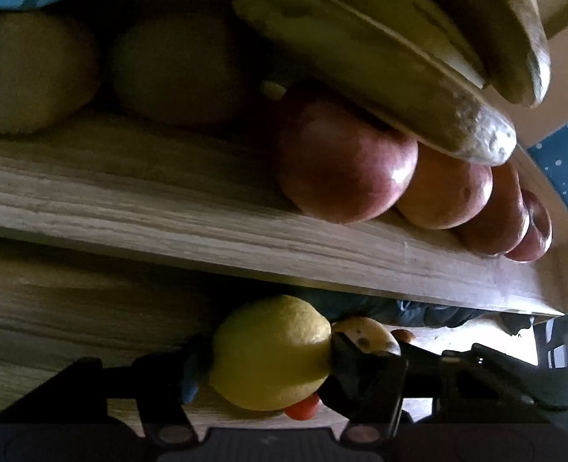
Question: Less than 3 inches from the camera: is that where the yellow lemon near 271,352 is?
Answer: No

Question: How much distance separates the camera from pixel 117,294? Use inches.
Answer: Close to 5.8 inches.

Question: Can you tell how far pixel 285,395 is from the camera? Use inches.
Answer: It's roughly 5.0 inches from the lens.

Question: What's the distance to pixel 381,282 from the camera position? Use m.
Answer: 0.152 metres, roughly.

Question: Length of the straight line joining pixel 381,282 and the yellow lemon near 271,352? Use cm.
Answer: Roughly 6.5 centimetres.

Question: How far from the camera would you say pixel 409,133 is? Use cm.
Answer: Maybe 9.7 centimetres.

